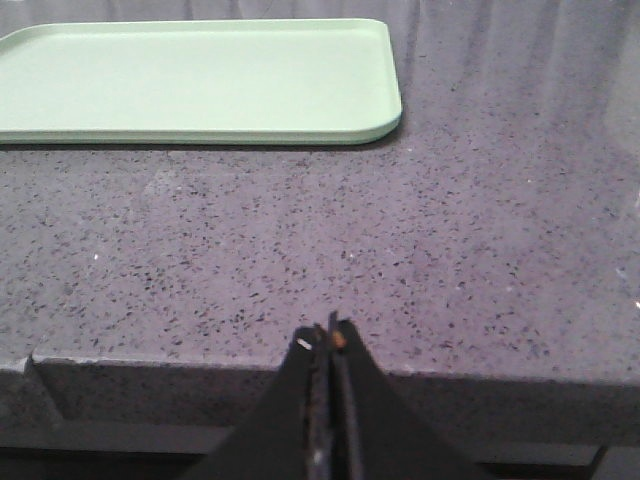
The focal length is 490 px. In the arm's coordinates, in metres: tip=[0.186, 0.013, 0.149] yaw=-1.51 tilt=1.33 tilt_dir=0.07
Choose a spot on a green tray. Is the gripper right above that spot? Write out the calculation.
Green tray: pixel (276, 82)
Going straight down, the gripper lands at: (338, 469)
Offset right in the image ≈ -0.038 m
Offset up in the image ≈ 0.312 m
Image right, in the arm's axes = (cos(yaw), sin(yaw)) = (cos(-1.51), sin(-1.51)) = (0.061, -0.998)
Image up, in the arm's axes = (-sin(yaw), cos(yaw)) = (0.998, 0.061)
Move = offset right × image right + offset up × image up = -0.038 × (0.061, -0.998) + 0.312 × (0.998, 0.061) = (0.309, 0.057) m
New position = tip + move = (0.186, 0.013) + (0.309, 0.057) = (0.495, 0.070) m
Distance to move = √(0.309² + 0.057²) = 0.314 m
Lined up (within 0.02 m)? 0.314 ≥ 0.02, so no
